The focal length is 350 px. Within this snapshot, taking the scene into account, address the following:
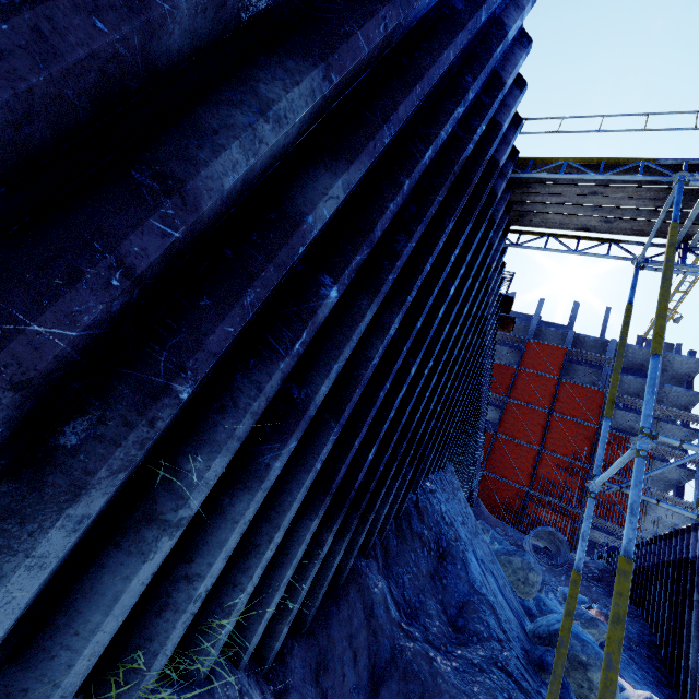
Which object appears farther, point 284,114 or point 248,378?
point 248,378

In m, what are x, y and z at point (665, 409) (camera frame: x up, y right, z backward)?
(-5.42, 28.77, -31.80)

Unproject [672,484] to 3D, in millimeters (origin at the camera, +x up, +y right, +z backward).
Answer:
(-12820, 30675, -33219)

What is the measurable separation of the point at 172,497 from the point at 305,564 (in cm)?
199

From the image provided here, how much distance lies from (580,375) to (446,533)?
41.2 m

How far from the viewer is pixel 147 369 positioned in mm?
1385

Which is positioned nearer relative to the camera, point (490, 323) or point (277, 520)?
point (277, 520)

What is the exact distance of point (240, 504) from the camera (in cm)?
206

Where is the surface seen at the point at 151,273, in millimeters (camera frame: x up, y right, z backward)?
(278, -726, -1279)

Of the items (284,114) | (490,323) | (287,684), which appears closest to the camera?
(284,114)

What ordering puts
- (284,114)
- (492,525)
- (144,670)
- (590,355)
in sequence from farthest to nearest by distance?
(590,355), (492,525), (144,670), (284,114)

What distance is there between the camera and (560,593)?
15.5 meters

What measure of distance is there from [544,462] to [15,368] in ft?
122

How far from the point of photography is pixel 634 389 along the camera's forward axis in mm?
36969

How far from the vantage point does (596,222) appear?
20.4 feet

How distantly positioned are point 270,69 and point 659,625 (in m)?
20.8

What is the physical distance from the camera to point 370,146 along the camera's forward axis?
2162mm

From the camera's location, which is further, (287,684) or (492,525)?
(492,525)

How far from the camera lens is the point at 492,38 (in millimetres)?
3643

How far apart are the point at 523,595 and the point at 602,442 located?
21.8ft

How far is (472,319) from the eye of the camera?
6.57 meters

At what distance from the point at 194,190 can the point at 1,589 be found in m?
1.44

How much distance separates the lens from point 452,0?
2.84 m
